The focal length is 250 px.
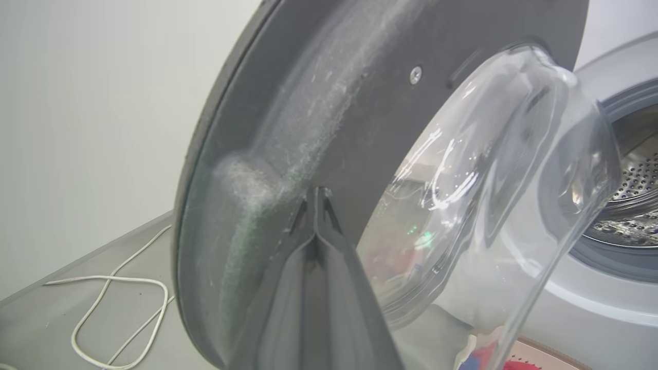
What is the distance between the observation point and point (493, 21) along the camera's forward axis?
0.12m

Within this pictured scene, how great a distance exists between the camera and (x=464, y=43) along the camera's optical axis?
115 mm

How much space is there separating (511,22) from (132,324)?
0.84m

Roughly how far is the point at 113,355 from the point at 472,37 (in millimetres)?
812

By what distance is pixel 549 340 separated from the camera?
0.49 meters

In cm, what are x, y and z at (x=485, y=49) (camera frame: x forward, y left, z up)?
(12.7, -8.3, 6.7)

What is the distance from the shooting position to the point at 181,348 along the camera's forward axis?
0.55 meters

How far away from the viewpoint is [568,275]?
44.1cm

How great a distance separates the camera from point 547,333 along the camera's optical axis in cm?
49.0

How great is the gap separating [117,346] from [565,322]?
3.096 feet

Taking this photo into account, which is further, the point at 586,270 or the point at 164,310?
the point at 164,310

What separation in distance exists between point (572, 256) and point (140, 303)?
0.95 metres

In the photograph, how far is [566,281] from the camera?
1.463 feet

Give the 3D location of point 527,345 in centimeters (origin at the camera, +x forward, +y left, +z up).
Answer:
(47.9, -40.3, -33.4)

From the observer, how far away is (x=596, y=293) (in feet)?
1.39

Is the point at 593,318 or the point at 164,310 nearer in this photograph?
the point at 593,318

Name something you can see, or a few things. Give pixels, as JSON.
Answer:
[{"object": "white cable", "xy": [119, 308]}, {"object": "pale wall", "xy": [77, 129]}]
